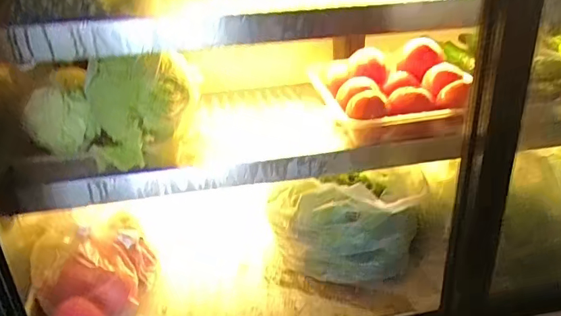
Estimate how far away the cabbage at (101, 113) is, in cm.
60.2
